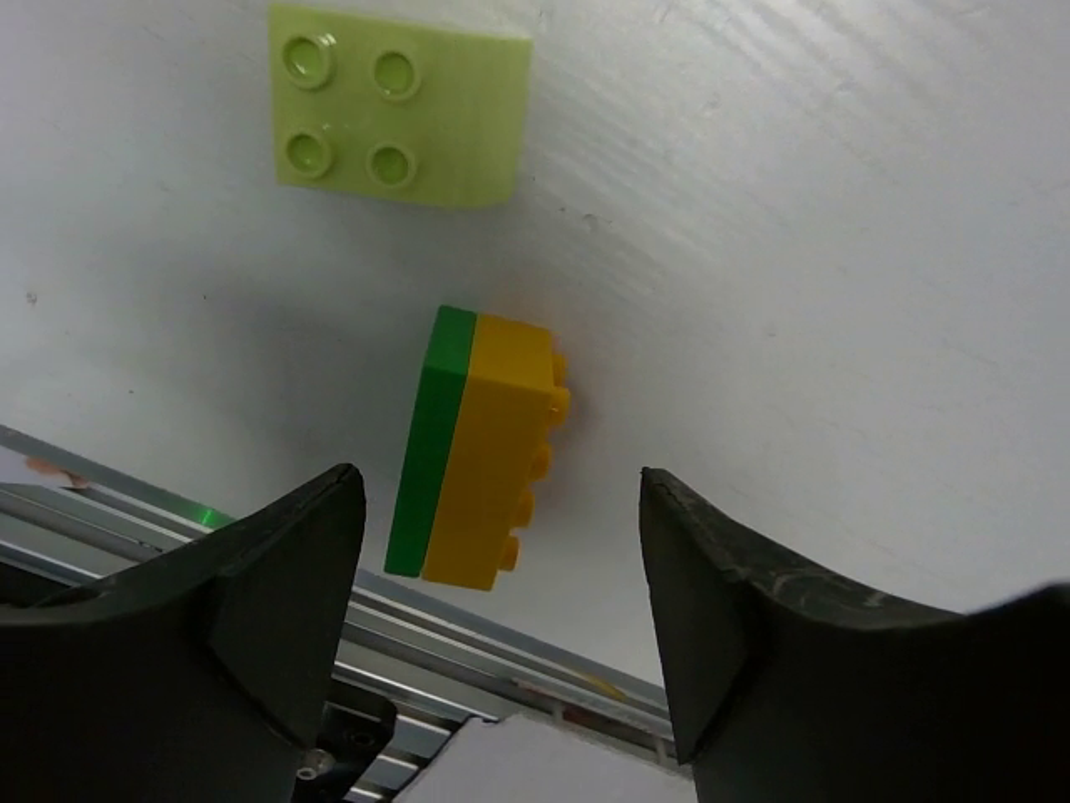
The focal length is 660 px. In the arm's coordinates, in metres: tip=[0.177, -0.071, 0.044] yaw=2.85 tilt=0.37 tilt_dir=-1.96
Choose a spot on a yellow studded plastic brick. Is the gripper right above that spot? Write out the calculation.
Yellow studded plastic brick: at (514, 400)
Spot straight below the gripper: (498, 470)
Offset right in the image ≈ 0.004 m
Offset up in the image ≈ 0.019 m
Image right, in the arm's axes = (cos(yaw), sin(yaw)) = (cos(2.85), sin(2.85)) = (-0.958, 0.287)
Image up, in the arm's axes = (-sin(yaw), cos(yaw)) = (-0.287, -0.958)
Move = offset right × image right + offset up × image up = 0.004 × (-0.958, 0.287) + 0.019 × (-0.287, -0.958) = (-0.009, -0.017) m
New position = tip + move = (0.177, -0.071) + (-0.009, -0.017) = (0.168, -0.088) m
Length of the move = √((-0.009)² + (-0.017)²) = 0.019 m
Lined up (within 0.02 m)? 0.019 < 0.02, so yes
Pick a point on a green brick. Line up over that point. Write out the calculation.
Green brick: at (392, 109)
Spot straight below the gripper: (498, 470)
Offset right in the image ≈ -0.019 m
Offset up in the image ≈ 0.077 m
Image right, in the arm's axes = (cos(yaw), sin(yaw)) = (cos(2.85), sin(2.85)) = (-0.958, 0.287)
Image up, in the arm's axes = (-sin(yaw), cos(yaw)) = (-0.287, -0.958)
Move = offset right × image right + offset up × image up = -0.019 × (-0.958, 0.287) + 0.077 × (-0.287, -0.958) = (-0.004, -0.079) m
New position = tip + move = (0.177, -0.071) + (-0.004, -0.079) = (0.173, -0.150) m
Length of the move = √((-0.004)² + (-0.079)²) = 0.079 m
Lined up before moving (within 0.02 m)? 0.079 ≥ 0.02, so no
